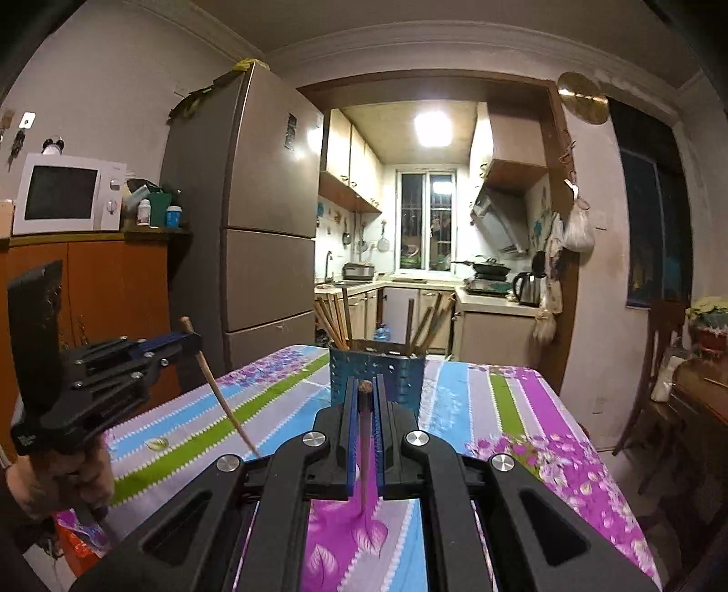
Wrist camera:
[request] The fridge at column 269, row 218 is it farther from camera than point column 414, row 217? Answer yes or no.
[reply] no
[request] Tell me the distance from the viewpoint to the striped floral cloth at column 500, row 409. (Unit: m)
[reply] about 0.47 m
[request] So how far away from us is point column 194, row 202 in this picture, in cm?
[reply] about 88 cm
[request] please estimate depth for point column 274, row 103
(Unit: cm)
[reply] about 86 cm
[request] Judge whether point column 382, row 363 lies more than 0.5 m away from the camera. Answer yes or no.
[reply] no
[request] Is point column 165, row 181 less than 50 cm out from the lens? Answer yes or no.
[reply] no
